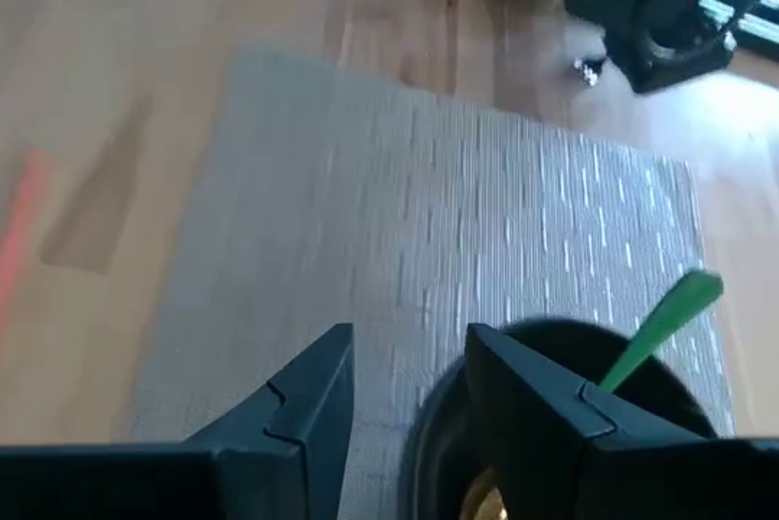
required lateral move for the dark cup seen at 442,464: right
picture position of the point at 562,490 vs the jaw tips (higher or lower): lower
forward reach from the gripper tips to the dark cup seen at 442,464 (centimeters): 8.1
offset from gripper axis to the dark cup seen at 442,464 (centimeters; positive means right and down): [2.4, 11.4]
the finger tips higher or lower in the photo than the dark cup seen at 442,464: higher
